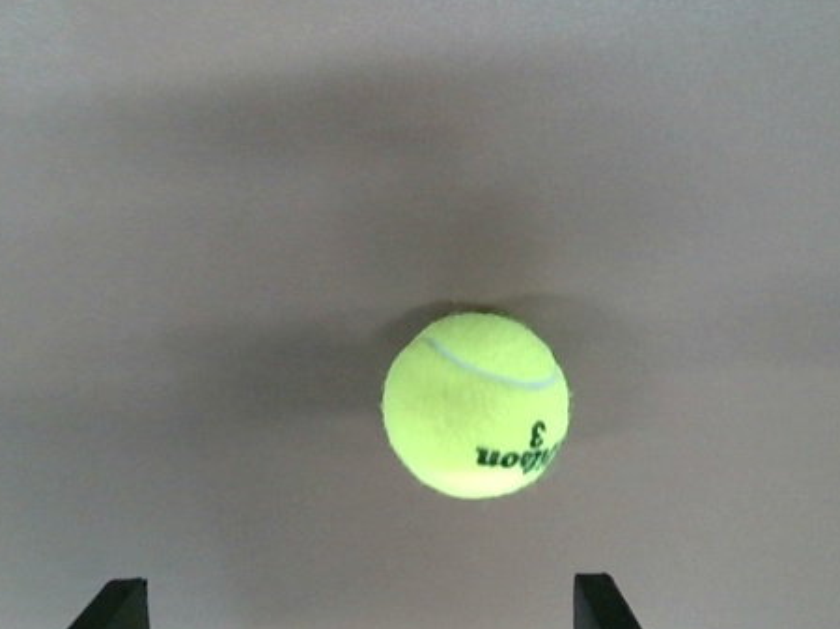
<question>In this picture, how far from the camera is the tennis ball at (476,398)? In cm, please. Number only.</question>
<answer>24.2</answer>
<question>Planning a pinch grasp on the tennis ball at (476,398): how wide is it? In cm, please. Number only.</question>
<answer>6.5</answer>
